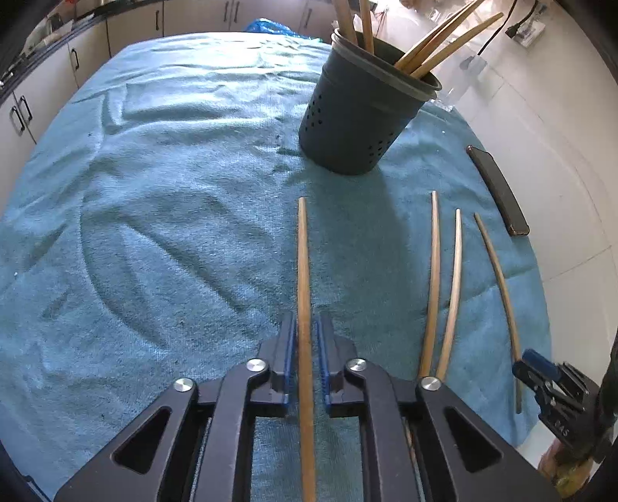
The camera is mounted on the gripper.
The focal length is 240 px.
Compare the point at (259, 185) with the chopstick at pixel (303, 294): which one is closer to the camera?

the chopstick at pixel (303, 294)

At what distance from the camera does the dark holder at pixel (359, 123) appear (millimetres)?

136 millimetres

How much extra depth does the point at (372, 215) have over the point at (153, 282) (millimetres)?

61 millimetres

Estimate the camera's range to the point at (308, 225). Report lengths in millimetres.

156 millimetres

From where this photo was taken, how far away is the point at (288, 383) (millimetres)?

72 millimetres

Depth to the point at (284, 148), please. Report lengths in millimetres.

177 millimetres

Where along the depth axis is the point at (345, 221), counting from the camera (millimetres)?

166 millimetres

